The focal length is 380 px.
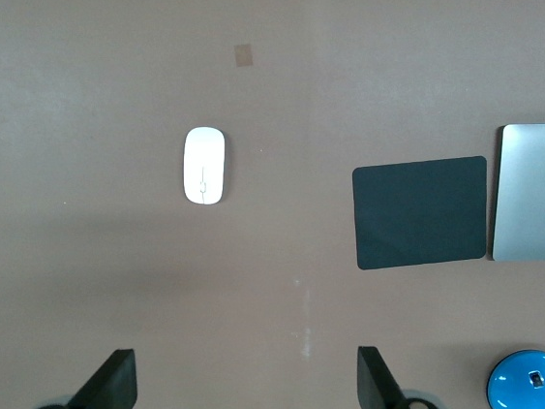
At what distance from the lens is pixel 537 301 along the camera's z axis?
610mm

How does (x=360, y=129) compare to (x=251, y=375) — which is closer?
(x=360, y=129)

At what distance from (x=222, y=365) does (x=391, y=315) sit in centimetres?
29.2

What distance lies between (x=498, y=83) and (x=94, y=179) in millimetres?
615

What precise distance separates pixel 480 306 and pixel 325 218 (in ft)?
0.985

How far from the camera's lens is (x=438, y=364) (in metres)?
0.626

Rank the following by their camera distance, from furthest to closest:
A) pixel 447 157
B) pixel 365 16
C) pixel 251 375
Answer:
pixel 251 375
pixel 447 157
pixel 365 16

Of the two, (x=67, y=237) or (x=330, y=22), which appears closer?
(x=330, y=22)

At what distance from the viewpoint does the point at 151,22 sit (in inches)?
20.74

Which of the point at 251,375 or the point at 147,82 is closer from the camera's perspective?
the point at 147,82

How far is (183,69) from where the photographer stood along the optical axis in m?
0.538

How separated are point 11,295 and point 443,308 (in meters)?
0.698

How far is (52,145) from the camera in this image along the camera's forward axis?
21.75 inches

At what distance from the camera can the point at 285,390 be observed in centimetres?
62.8

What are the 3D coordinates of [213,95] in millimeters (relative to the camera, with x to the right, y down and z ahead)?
(-85, -157, 545)

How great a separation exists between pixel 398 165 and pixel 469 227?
0.154 m

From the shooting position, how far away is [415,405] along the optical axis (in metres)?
0.103

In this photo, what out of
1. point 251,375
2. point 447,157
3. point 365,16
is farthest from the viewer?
point 251,375

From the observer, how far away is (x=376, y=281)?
0.598 metres

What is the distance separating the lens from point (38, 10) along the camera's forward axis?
1.709ft

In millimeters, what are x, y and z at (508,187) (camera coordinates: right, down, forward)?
(361, -26, 569)

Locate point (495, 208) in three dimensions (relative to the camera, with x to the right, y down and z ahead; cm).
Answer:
(34.7, 0.7, 58.0)

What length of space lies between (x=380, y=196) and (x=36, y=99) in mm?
527
